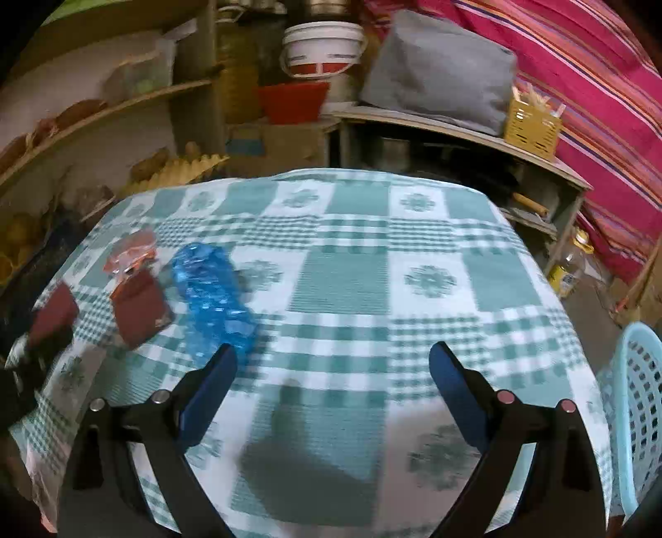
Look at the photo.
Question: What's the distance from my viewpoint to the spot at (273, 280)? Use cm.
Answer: 22.3

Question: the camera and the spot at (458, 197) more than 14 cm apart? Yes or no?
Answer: Yes

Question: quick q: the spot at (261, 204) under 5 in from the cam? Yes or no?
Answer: No

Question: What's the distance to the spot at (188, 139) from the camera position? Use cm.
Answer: 69.1

